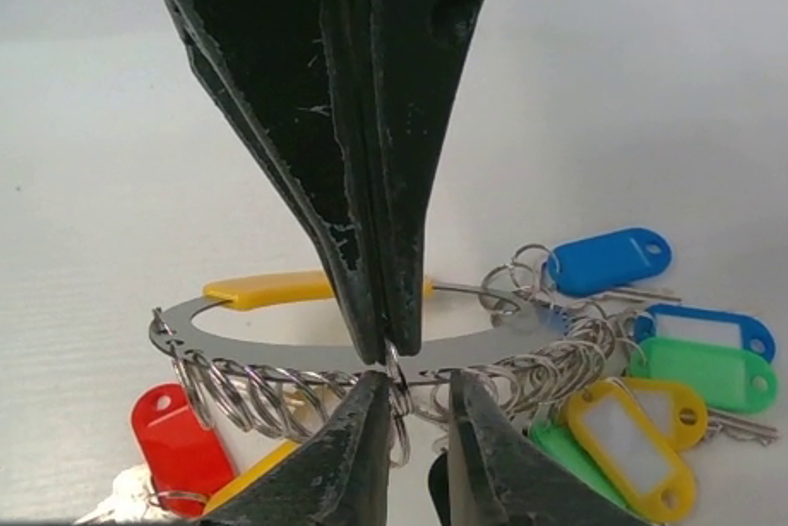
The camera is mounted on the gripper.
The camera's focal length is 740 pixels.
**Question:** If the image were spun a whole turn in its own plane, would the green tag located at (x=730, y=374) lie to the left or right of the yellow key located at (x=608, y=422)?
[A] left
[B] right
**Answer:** [B]

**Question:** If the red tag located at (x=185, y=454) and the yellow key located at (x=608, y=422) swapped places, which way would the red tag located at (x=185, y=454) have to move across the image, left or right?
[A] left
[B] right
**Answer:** [B]

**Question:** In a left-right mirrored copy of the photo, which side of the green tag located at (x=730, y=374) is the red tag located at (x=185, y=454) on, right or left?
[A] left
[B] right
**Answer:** [B]

